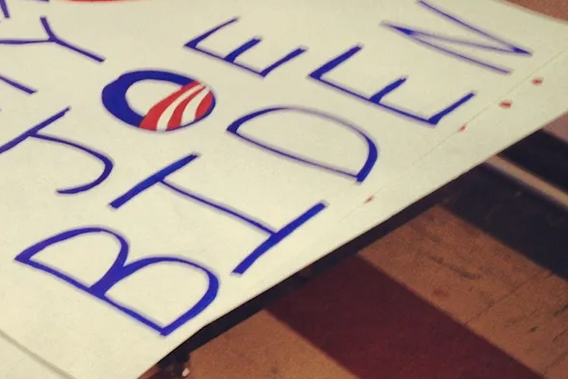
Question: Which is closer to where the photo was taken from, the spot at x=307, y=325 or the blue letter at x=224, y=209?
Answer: The blue letter at x=224, y=209.

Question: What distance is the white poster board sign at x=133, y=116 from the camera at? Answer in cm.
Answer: 139 cm.

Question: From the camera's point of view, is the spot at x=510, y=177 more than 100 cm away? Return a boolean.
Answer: True

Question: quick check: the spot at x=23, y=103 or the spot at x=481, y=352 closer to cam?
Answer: The spot at x=23, y=103.

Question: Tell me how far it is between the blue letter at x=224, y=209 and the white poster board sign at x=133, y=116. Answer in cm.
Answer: 14 cm.

